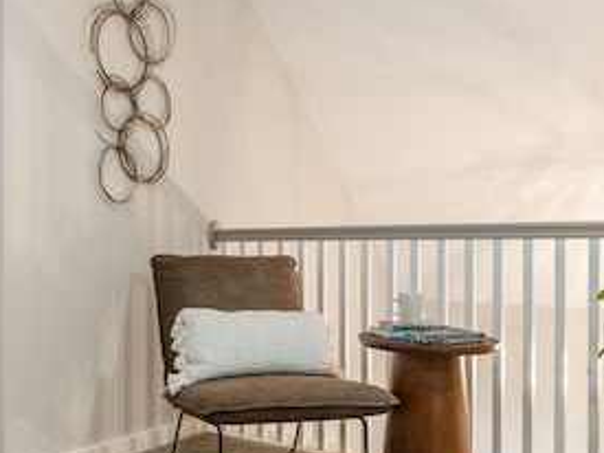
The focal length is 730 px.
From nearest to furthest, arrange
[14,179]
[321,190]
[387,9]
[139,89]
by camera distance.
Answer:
[14,179], [139,89], [387,9], [321,190]

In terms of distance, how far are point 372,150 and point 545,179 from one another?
3.00 feet

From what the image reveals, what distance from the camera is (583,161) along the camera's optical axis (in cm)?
405

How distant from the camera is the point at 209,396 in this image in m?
2.26

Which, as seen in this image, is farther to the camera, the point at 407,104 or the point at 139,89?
the point at 407,104

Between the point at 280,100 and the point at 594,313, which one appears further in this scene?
the point at 280,100

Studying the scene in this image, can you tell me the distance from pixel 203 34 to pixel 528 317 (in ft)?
6.23

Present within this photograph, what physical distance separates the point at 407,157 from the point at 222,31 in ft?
4.42

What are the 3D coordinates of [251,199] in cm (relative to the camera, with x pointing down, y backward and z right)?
(-14, -380, -27)

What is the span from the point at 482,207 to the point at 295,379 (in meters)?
2.35

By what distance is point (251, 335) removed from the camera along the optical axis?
2.58 meters

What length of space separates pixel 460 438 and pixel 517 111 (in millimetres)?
1975

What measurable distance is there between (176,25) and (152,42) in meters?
0.22

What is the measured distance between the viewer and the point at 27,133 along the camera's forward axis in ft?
8.17

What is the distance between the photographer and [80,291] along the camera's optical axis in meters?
2.70

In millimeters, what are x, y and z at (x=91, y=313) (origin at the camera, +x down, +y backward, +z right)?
(337, -2743, -818)

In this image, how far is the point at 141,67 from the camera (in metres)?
3.03

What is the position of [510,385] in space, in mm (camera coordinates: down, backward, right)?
(999, -4869, 1261)

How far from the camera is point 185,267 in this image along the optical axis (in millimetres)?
2841

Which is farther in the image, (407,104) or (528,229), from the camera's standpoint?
(407,104)

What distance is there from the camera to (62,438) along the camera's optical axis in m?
2.59

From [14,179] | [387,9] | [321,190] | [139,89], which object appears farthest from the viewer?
[321,190]

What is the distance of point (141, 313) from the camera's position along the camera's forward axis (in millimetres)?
3018
